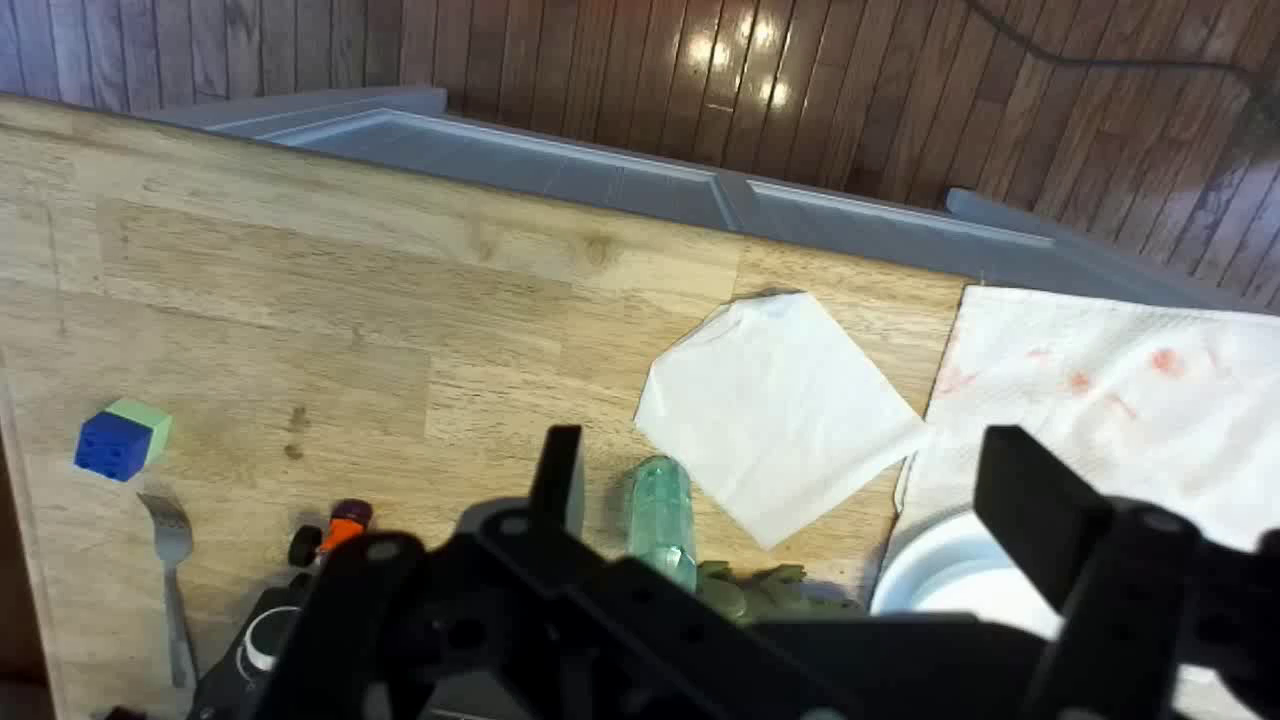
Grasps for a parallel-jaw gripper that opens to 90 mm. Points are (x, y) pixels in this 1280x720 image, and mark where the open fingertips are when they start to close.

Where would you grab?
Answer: [[313, 565], [316, 486]]

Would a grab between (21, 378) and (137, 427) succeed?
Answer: No

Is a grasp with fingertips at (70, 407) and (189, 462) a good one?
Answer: Yes

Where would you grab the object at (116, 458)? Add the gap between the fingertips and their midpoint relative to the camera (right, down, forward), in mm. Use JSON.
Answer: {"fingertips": [[97, 382], [163, 480]], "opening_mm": 76, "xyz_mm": [-335, 44, 478]}

